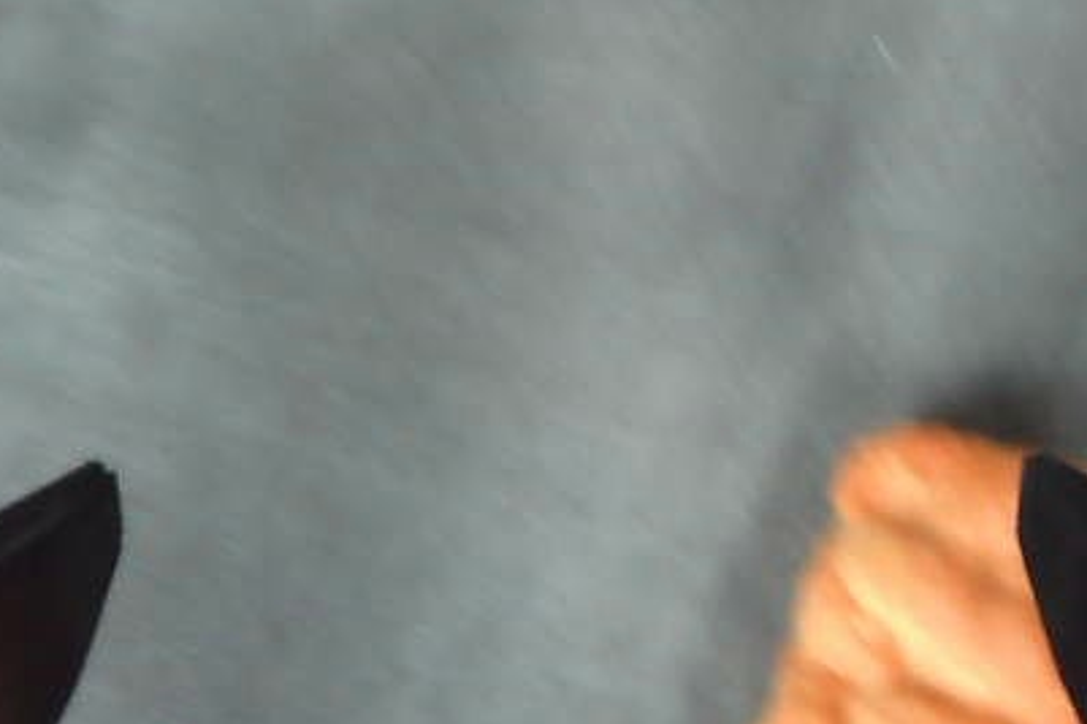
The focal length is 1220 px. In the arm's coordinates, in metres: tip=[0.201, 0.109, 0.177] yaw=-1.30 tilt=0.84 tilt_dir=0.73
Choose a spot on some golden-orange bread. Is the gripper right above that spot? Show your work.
Golden-orange bread: at (920, 473)
Going straight down, the gripper lands at: (858, 576)
Offset right in the image ≈ 0.013 m
Offset up in the image ≈ 0.019 m
Image right, in the arm's axes = (cos(yaw), sin(yaw)) = (cos(-1.30), sin(-1.30)) = (0.267, -0.964)
Image up, in the arm's axes = (-sin(yaw), cos(yaw)) = (0.964, 0.267)
Move = offset right * image right + offset up * image up = 0.013 * (0.267, -0.964) + 0.019 * (0.964, 0.267) = (0.022, -0.007) m
Target = tip + move = (0.201, 0.109) + (0.022, -0.007) = (0.223, 0.102) m
Distance to move = sqrt(0.022^2 + (-0.007)^2) = 0.023 m
Lined up (within 0.02 m)? 0.023 >= 0.02, so no
